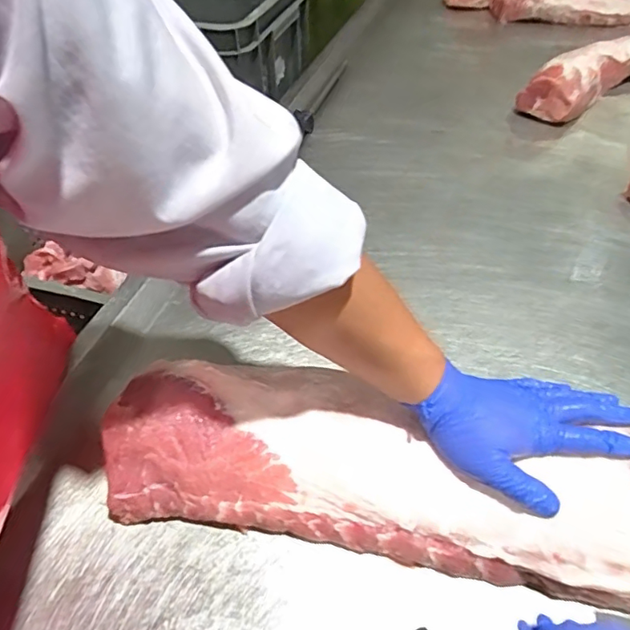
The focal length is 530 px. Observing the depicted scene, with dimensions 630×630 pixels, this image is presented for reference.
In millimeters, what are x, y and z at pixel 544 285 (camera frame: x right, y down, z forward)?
(287, -37, 649)

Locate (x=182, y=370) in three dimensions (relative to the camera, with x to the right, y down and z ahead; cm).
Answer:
(-11.5, 4.8, 46.8)

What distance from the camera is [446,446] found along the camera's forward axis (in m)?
0.408

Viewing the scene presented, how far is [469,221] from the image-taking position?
2.384ft

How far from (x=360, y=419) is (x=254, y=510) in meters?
0.110

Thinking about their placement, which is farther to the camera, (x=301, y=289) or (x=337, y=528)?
(x=337, y=528)

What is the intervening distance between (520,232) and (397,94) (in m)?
0.434

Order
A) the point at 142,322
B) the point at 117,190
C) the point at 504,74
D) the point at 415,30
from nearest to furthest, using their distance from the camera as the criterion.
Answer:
1. the point at 117,190
2. the point at 142,322
3. the point at 504,74
4. the point at 415,30

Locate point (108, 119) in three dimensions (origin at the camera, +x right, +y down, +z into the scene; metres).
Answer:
(-0.092, -0.088, 0.239)

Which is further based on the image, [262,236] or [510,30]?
[510,30]

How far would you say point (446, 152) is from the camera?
0.858 metres

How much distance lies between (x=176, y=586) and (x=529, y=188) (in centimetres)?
69.8

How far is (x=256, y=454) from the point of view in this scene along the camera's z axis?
1.404 feet

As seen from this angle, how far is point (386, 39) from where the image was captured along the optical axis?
3.888ft

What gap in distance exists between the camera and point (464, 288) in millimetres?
647

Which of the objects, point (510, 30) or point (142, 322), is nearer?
point (142, 322)

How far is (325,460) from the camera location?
1.396ft

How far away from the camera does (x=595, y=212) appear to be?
75.0cm

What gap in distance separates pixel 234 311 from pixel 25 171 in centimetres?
13.5

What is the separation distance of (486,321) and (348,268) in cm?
33.8

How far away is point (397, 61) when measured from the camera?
3.635ft

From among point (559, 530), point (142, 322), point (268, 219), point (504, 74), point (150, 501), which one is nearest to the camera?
point (268, 219)

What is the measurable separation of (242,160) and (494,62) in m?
1.035
